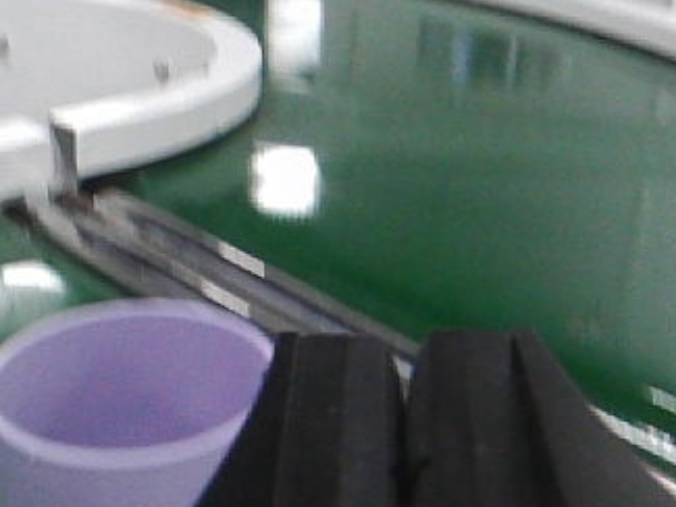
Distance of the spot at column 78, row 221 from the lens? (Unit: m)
Roughly 0.64 m.
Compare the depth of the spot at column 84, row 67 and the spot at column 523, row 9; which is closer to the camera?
That would be the spot at column 84, row 67.
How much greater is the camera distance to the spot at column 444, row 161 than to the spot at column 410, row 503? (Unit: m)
Roughly 0.67 m.
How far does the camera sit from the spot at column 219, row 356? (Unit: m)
I'd say 0.32 m.
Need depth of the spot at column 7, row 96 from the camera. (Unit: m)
About 1.11 m from the camera.
